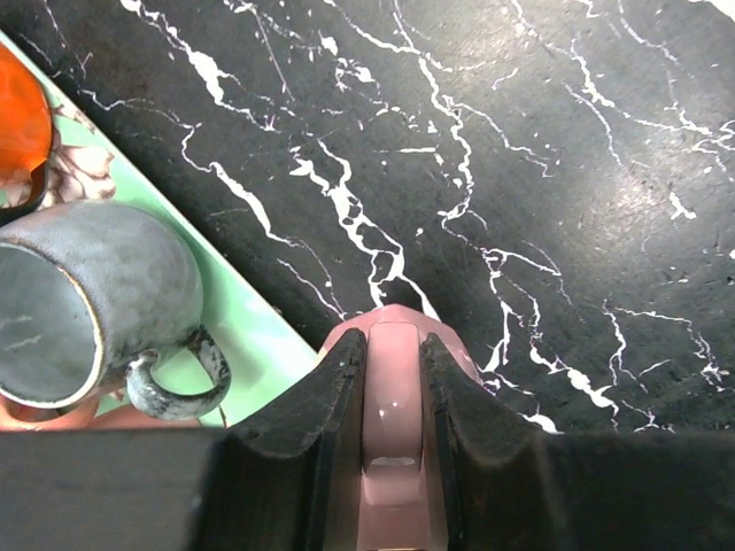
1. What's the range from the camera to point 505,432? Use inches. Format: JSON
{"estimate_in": 2.9}
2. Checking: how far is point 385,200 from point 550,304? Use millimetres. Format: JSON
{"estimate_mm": 101}
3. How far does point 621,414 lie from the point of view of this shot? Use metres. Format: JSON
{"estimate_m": 0.258}
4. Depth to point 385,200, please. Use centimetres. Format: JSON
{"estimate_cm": 25.9}
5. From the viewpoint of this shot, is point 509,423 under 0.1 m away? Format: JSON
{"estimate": true}
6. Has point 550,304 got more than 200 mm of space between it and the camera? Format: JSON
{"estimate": true}
